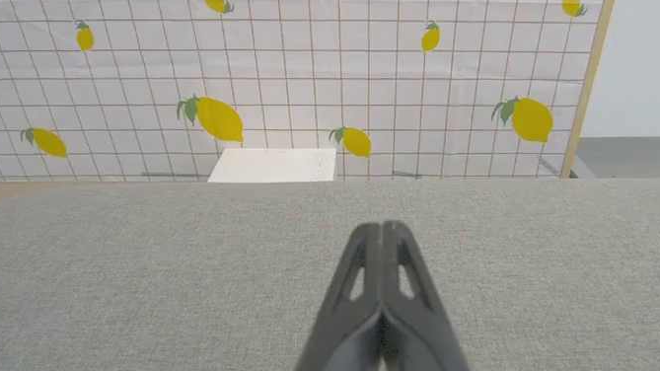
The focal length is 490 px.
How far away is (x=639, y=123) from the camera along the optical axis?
3.508 feet

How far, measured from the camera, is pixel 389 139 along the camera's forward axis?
3.056ft

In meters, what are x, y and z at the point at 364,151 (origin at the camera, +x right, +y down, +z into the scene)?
(0.067, -0.067, 0.948)

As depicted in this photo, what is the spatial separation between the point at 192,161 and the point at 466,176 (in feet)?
1.797

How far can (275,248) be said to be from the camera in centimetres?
34.6

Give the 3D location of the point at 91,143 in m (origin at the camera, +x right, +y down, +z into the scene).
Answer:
(-0.465, -0.081, 0.969)

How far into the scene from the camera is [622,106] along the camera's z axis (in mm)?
1047

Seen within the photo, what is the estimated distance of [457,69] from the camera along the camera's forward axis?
0.853 meters

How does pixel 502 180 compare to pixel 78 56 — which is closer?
pixel 502 180

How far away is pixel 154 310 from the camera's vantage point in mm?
300

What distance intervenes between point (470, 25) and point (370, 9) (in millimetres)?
171

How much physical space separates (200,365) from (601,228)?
29.6cm

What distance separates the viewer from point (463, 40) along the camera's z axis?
0.826 metres

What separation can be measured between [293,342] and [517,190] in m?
0.246

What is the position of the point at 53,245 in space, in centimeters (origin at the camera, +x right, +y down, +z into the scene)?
(-20.8, 4.5, 37.2)

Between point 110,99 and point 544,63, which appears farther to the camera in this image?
point 110,99

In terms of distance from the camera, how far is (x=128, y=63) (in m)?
0.879

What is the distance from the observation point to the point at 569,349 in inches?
9.97

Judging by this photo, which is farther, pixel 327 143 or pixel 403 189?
pixel 327 143

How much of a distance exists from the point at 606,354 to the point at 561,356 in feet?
0.081

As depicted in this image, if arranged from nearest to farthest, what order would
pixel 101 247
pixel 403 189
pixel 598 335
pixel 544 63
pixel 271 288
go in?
pixel 598 335
pixel 271 288
pixel 101 247
pixel 403 189
pixel 544 63

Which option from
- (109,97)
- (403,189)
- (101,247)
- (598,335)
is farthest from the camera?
(109,97)

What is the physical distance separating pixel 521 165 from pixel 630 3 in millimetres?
392
